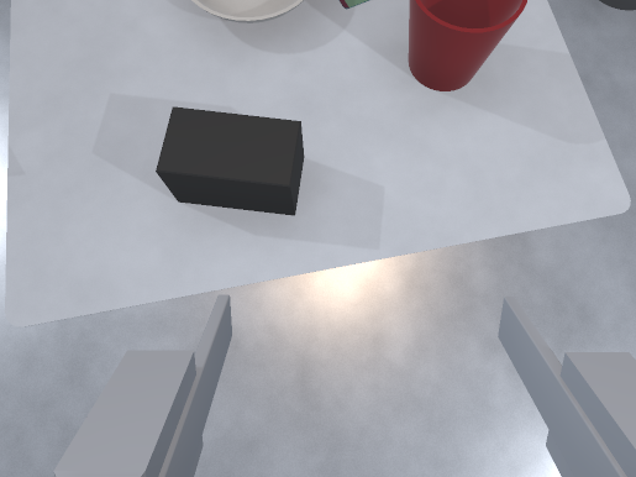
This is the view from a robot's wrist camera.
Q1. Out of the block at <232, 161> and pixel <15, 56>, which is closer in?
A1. I'd say the block at <232, 161>.

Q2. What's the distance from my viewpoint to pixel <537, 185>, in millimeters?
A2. Close to 359 mm.

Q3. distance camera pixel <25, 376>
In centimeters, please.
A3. Looks like 32.6 cm.

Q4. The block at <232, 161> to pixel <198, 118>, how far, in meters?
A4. Looks like 0.038 m.

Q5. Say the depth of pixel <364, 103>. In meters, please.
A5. 0.381 m or so.

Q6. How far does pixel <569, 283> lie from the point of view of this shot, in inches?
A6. It's roughly 13.3 in from the lens.

